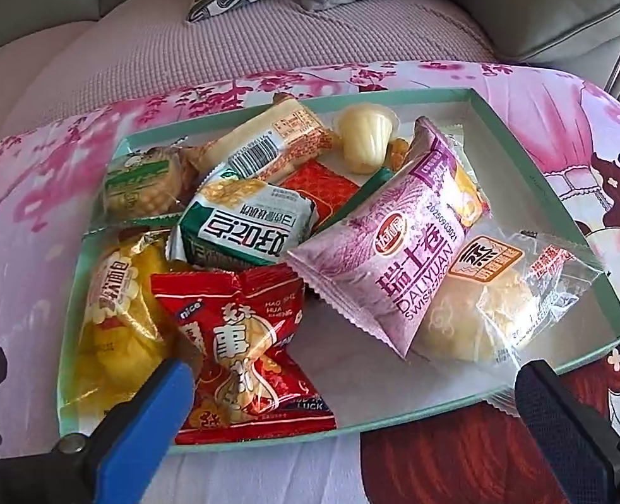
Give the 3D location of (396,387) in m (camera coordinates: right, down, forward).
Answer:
(0.041, 0.066, 0.178)

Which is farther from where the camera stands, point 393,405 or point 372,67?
point 372,67

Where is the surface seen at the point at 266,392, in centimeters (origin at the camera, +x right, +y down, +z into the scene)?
(-1.9, 5.9, 15.5)

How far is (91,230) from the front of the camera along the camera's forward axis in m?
0.218

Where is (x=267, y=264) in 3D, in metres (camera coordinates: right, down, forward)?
(-0.020, 0.006, 0.181)

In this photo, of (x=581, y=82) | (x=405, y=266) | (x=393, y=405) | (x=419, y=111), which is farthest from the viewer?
(x=581, y=82)

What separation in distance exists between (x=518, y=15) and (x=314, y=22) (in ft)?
0.846

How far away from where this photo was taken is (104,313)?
6.06 inches

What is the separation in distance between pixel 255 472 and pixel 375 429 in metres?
0.060

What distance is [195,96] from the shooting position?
1.136 ft

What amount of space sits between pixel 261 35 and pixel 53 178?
0.931 feet

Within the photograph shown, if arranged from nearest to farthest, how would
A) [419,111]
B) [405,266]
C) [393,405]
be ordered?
1. [405,266]
2. [393,405]
3. [419,111]

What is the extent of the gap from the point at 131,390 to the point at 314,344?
0.310 feet

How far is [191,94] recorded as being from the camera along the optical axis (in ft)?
1.151

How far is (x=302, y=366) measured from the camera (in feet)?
0.617

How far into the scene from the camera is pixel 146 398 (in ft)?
0.290

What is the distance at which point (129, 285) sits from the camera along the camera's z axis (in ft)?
0.549

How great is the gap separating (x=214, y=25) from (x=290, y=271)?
418mm

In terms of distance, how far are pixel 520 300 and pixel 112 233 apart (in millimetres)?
212

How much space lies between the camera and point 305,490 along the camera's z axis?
0.152 metres

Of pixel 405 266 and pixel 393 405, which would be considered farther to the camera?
pixel 393 405

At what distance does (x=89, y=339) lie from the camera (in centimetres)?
15.2

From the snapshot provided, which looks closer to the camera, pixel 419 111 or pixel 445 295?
pixel 445 295
